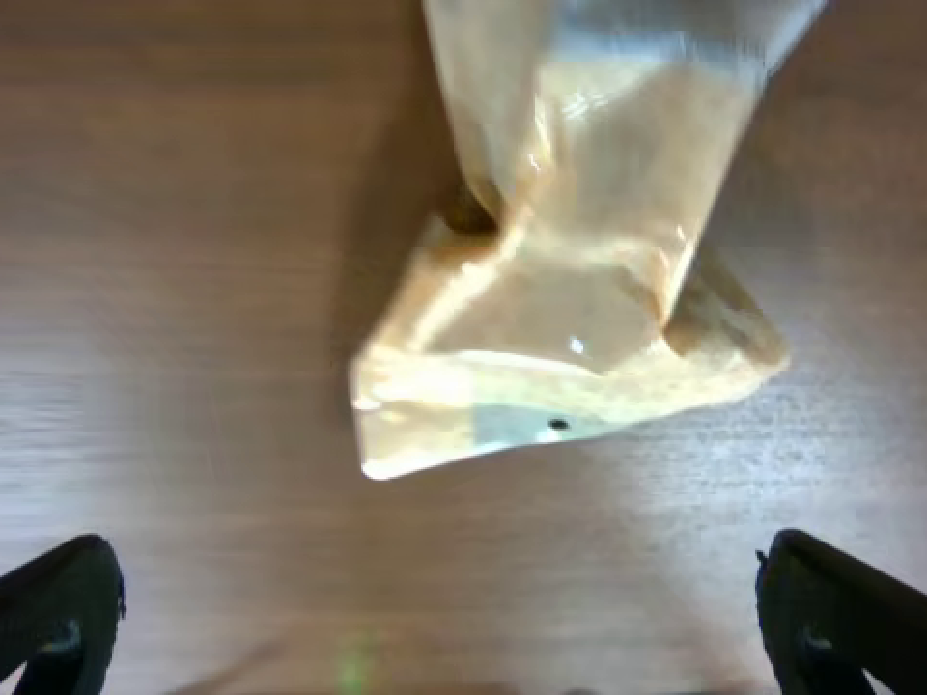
remaining TCP advance to the beige packet located at x=562, y=331 (inches):
4
required lateral move for the beige packet located at x=562, y=331:
right
